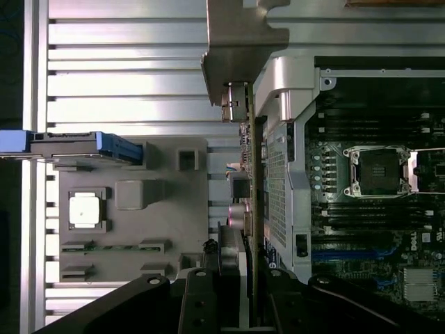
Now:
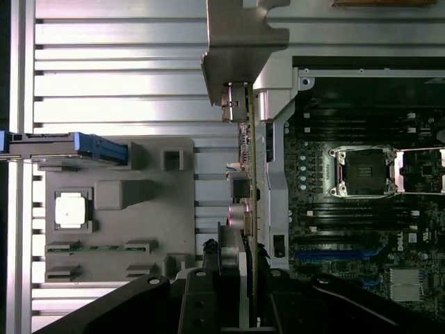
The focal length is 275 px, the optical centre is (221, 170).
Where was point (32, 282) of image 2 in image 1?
[46, 281]
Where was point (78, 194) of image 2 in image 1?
[92, 194]
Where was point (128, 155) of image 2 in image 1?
[143, 155]
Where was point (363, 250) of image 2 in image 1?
[377, 250]
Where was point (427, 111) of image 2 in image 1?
[440, 111]
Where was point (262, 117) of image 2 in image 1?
[283, 117]
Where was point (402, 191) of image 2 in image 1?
[416, 191]
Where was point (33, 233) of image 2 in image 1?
[46, 233]
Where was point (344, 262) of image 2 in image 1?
[358, 262]
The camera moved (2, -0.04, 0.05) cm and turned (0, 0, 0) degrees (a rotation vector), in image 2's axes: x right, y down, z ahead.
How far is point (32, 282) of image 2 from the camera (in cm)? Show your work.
Match in image 1: (46, 281)
Lens distortion: small
Corrected for the turn = (46, 281) rotated by (0, 0, 0) degrees = (46, 281)
Disparity in x = 46 - 32 = 14 px
Pixels from centre = 46 - 221 = -175 px
Depth = (focal length * move right - pixels from centre * move ahead) / disparity = (275 * 2 - (-175) * 0.05) / 14 = (550 - (-8.75)) / 14 = 558.75 / 14 = 39.9 cm
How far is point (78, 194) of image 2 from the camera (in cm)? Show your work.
Match in image 1: (92, 194)
Lens distortion: small
Corrected for the turn = (92, 194) rotated by (0, 0, 0) degrees = (92, 194)
Disparity in x = 92 - 78 = 14 px
Pixels from centre = 92 - 221 = -129 px
Depth = (focal length * move right - pixels from centre * move ahead) / disparity = (275 * 2 - (-129) * 0.05) / 14 = (550 - (-6.45)) / 14 = 556.45 / 14 = 39.7 cm
